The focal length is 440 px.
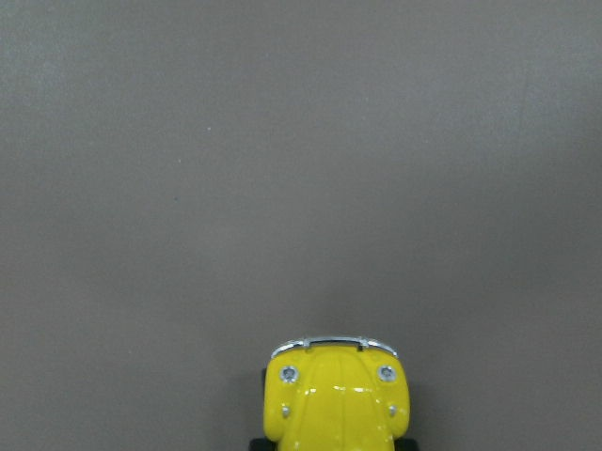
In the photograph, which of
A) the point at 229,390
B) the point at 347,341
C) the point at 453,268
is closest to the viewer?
the point at 347,341

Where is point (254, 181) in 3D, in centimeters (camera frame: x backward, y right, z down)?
(-19.4, -2.1, -2.0)

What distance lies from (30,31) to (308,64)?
0.122m

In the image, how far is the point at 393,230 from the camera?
7.92 inches

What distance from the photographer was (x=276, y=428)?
0.139 metres

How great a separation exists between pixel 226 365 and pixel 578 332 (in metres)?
0.167

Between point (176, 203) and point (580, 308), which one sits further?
point (580, 308)

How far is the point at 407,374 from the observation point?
196 mm

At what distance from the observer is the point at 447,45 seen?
21.3 cm

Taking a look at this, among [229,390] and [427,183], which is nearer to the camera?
[229,390]

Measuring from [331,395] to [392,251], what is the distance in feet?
0.269

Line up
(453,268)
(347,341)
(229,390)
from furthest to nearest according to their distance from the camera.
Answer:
(453,268), (229,390), (347,341)

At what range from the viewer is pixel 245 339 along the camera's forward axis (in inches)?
7.34

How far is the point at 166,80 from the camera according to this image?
193 millimetres

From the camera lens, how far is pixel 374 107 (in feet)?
0.674

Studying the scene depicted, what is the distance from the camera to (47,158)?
183mm

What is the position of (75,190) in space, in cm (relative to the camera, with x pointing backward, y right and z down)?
(-18.3, -9.5, -1.6)

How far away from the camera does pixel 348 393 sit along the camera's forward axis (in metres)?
0.138

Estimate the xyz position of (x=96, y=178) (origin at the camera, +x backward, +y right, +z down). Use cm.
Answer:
(-18.5, -8.7, -2.1)

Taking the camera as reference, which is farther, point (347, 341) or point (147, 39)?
point (147, 39)

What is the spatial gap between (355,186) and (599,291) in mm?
131

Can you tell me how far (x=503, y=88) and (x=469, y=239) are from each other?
0.255 feet

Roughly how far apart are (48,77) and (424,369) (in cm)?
20.9
